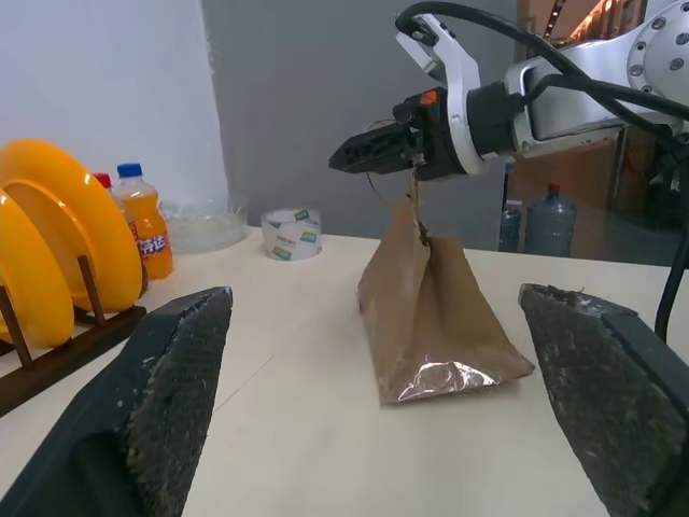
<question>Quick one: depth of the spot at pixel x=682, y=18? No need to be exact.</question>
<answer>approx. 8 inches</answer>
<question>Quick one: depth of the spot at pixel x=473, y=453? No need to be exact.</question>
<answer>approx. 11 inches</answer>
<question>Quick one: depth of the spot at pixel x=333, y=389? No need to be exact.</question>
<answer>approx. 14 inches</answer>
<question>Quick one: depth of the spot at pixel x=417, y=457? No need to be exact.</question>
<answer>approx. 11 inches</answer>
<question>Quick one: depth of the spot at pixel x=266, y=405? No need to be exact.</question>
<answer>approx. 13 inches</answer>
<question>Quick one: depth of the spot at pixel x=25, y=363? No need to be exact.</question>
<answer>approx. 14 inches</answer>
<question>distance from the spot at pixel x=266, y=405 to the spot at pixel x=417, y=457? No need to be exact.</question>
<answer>approx. 5 inches</answer>
